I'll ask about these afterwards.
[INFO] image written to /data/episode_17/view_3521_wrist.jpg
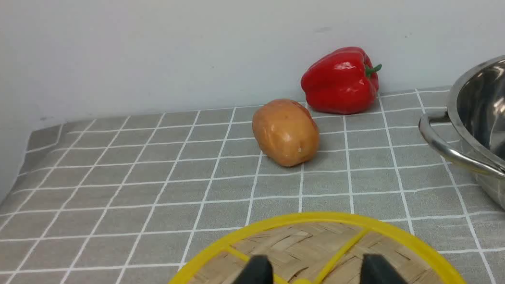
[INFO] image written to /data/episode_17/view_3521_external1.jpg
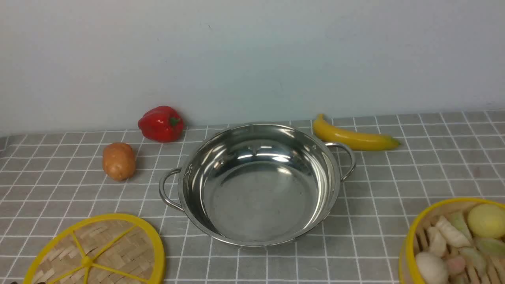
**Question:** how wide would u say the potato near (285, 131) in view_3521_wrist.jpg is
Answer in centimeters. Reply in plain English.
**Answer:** Looks like 6.0 centimetres.

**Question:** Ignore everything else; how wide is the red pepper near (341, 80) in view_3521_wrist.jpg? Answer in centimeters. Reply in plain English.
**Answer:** 9.3 centimetres or so.

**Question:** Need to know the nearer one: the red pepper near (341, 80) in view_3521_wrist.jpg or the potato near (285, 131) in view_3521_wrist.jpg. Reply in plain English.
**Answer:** The potato is the nearer one.

